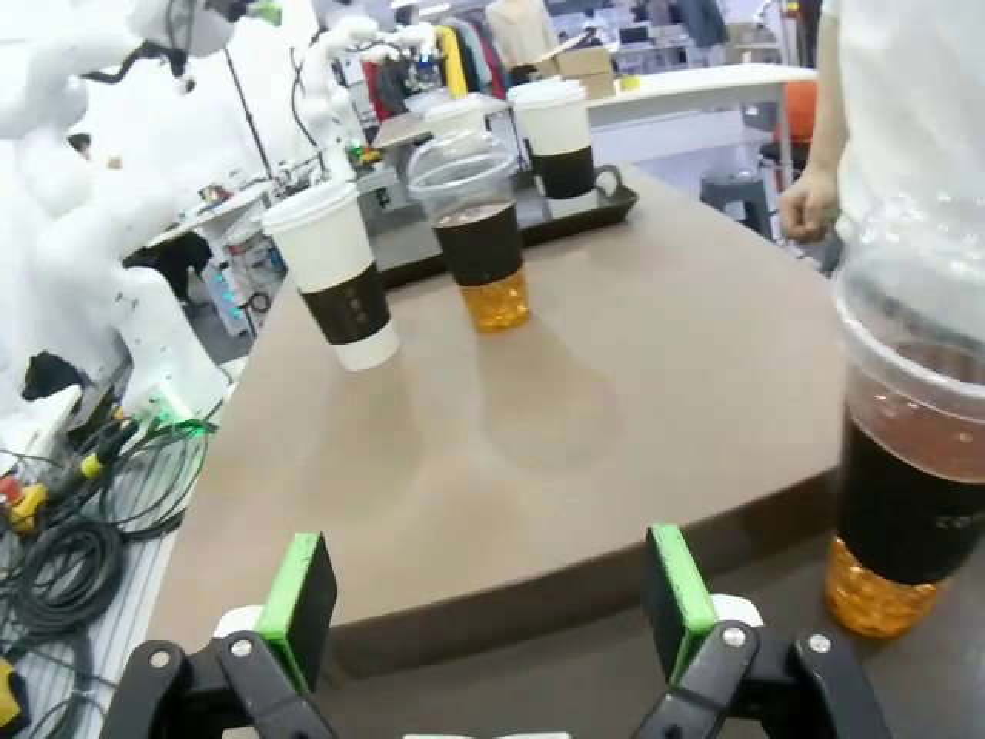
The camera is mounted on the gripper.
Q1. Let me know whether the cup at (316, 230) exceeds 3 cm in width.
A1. yes

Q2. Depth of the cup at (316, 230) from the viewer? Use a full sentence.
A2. The cup at (316, 230) is at a depth of 42.8 cm.

